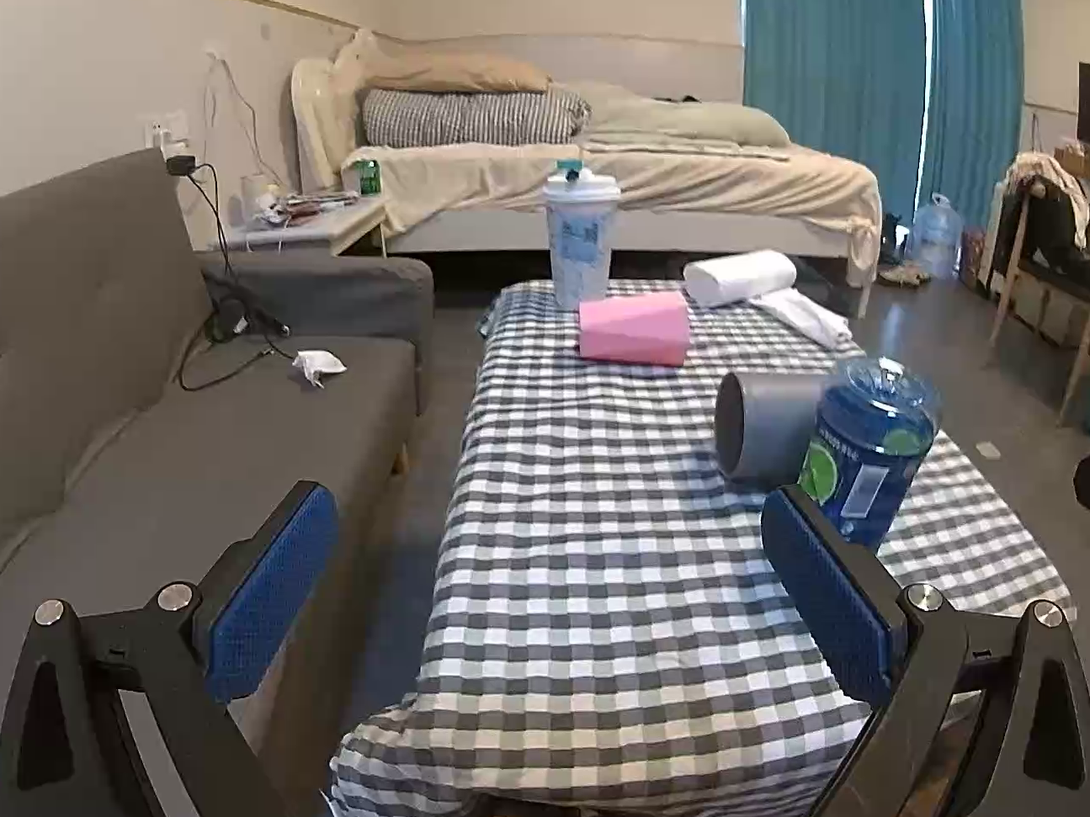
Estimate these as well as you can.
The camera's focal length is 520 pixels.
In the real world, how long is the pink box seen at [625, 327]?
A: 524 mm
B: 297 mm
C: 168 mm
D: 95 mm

D: 95 mm

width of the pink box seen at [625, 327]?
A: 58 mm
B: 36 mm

A: 58 mm

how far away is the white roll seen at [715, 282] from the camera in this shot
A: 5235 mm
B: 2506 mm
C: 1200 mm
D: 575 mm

D: 575 mm

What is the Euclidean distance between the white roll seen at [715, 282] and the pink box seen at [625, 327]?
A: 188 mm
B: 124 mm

A: 188 mm

